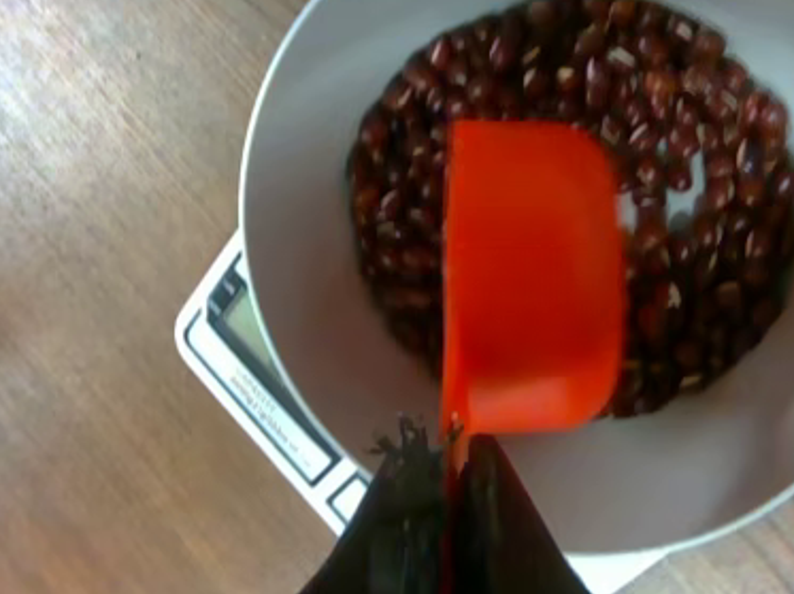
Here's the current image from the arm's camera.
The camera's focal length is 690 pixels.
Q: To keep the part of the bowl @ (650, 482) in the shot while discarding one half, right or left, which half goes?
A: left
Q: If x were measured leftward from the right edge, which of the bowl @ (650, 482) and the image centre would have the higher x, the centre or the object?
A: the centre
